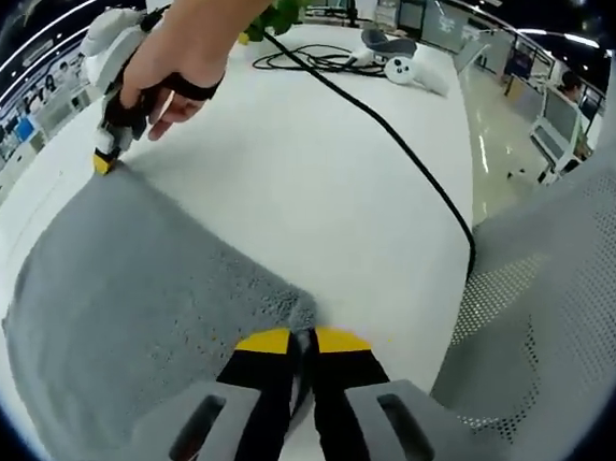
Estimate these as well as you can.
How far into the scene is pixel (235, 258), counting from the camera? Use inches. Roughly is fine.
6
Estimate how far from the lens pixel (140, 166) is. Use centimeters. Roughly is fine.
21
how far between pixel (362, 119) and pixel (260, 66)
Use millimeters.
322
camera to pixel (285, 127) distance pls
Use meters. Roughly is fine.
0.24
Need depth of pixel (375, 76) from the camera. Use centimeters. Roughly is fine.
37
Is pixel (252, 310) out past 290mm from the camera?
no
